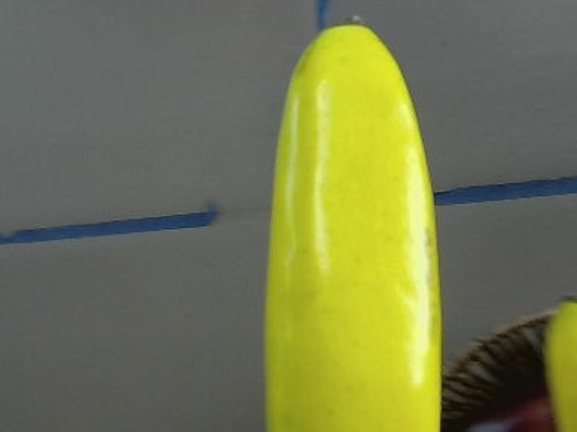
Between the spot at pixel column 328, row 405 and the spot at pixel column 161, row 429, what's the distance? I need it in millimeters. A rough figure will do. Leave out the unit.

390

What depth does the camera see the spot at pixel column 191, row 62 at? I need it in millimeters. A rough figure will do. Leave out the unit.

512

Does the spot at pixel column 328, row 405 appear closer to the camera than the spot at pixel column 185, row 146 in this picture? Answer yes or no.

yes

